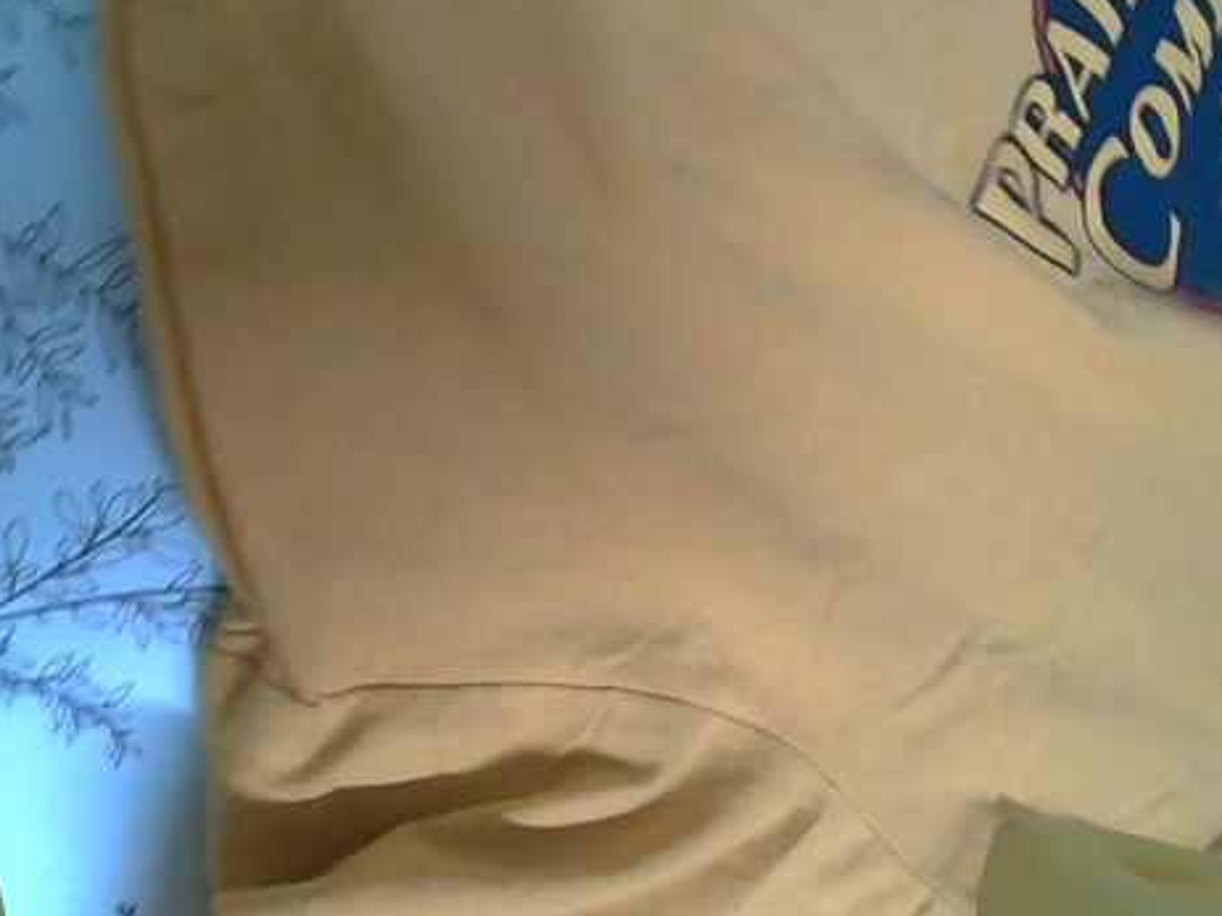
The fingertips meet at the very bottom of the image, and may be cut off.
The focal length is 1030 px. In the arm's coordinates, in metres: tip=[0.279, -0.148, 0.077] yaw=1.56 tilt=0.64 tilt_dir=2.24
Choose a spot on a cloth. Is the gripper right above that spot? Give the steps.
Cloth: pixel (732, 497)
Where the gripper would land: (268, 714)
Error right in the picture ≈ 0.088 m
Error up in the picture ≈ 0.027 m
Picture right, in the arm's axes = (cos(yaw), sin(yaw)) = (cos(1.56), sin(1.56)) = (0.011, 1.000)
Picture up, in the arm's axes = (-sin(yaw), cos(yaw)) = (-1.000, 0.011)
Move = error right × picture right + error up × picture up = 0.088 × (0.011, 1.000) + 0.027 × (-1.000, 0.011) = (-0.026, 0.088) m
Goal = tip + move = (0.279, -0.148) + (-0.026, 0.088) = (0.253, -0.060) m
Length of the move = √((-0.026)² + 0.088²) = 0.092 m
Lined up (within 0.02 m)? 0.092 ≥ 0.02, so no
